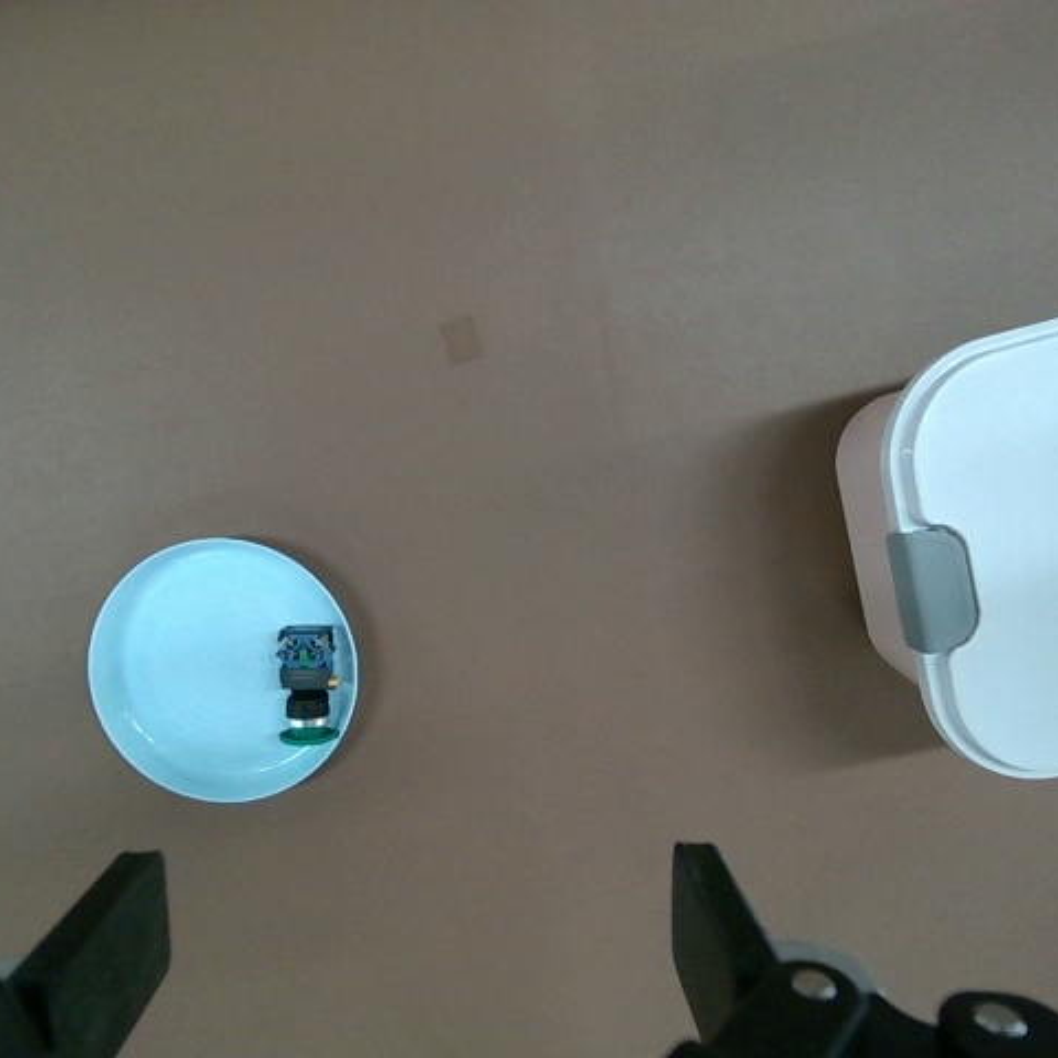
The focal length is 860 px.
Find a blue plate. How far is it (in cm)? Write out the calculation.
Location: (162, 684)
Edge pixels: (89, 685), (356, 656)
Span in the image = √((356 - 89)² + (685 - 656)²) = 269 px
True span ≈ 18.4 cm
Depth = focal length · true span / span in the image = 860 · 18.4 / 269 = 58.8 cm
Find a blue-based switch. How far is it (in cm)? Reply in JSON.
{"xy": [311, 679], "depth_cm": 56.7}
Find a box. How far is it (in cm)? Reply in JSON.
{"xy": [1043, 571], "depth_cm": 42.9}
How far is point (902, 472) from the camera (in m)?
0.432
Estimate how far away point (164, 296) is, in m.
0.572
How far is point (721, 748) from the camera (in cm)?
60.1
